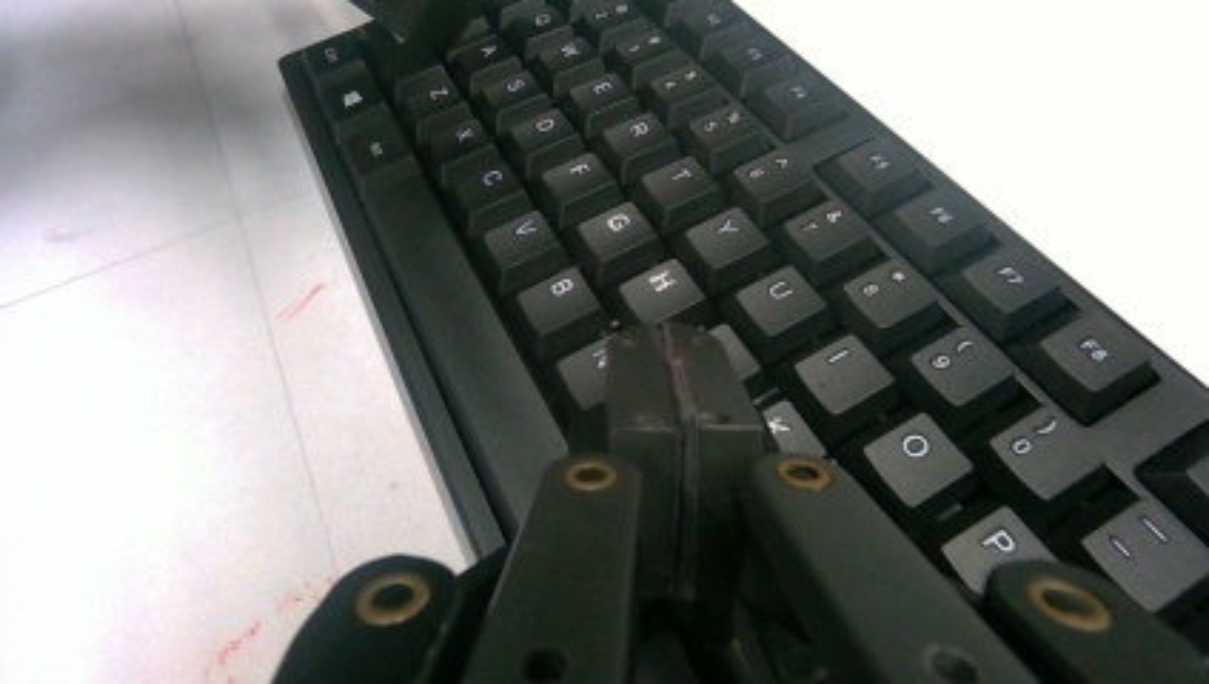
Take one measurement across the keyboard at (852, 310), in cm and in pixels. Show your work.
True size ≈ 17.0 cm
Endpoints: (345, 242), (1159, 352)
Size in the image = sqrt((1159 - 345)^2 + (352 - 242)^2) = 821 px
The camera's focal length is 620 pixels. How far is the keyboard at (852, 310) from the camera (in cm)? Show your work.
Depth = focal length * true size / size in the image = 620 * 17.0 / 821 = 12.8 cm
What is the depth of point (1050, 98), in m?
0.176
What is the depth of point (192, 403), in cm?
14.3
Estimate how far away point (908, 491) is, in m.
0.100
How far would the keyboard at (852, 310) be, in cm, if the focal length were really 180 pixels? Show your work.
Depth = focal length * true size / size in the image = 180 * 17.0 / 821 = 3.7 cm
